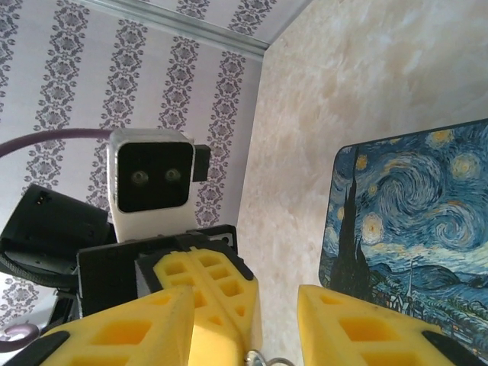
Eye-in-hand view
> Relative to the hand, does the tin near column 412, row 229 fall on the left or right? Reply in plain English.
Pretty sure it's right.
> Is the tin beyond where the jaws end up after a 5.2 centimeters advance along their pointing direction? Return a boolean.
true
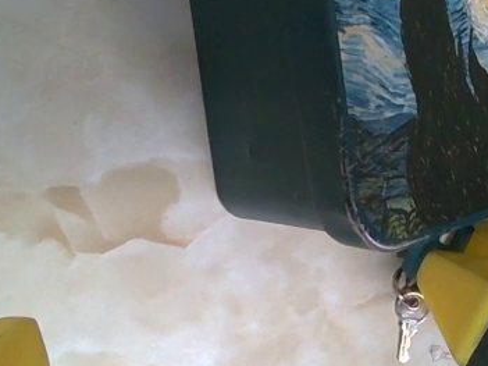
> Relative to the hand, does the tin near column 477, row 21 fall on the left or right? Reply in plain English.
Pretty sure it's right.
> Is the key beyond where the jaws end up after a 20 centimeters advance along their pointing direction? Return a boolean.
false
